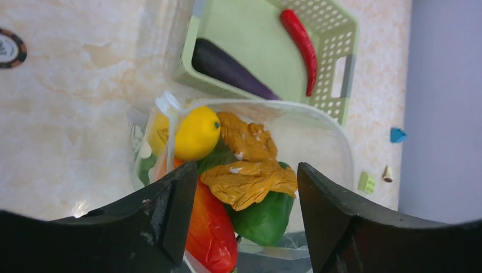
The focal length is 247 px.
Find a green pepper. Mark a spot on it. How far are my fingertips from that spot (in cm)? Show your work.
Where the fingertips would meet: pixel (244, 168), depth ≈ 14.9 cm
Green pepper: pixel (264, 218), depth ≈ 21.3 cm
Ahead = object depth - fingertip depth = 21.3 - 14.9 = 6.4 cm
Right of the fingertips ≈ 1.7 cm
Down from the fingertips ≈ 5.2 cm
Straight-line distance = sqrt(ahead^2 + right^2 + down^2) = sqrt(6.4^2 + 1.7^2 + 5.2^2) = 8.4 cm
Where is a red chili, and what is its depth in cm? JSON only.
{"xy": [301, 46], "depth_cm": 45.1}
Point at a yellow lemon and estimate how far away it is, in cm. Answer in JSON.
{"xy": [195, 133], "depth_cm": 22.0}
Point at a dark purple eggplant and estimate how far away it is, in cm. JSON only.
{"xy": [230, 68], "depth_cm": 33.4}
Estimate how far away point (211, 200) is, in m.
0.204
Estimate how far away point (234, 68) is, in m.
0.337
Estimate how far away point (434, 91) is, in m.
0.713
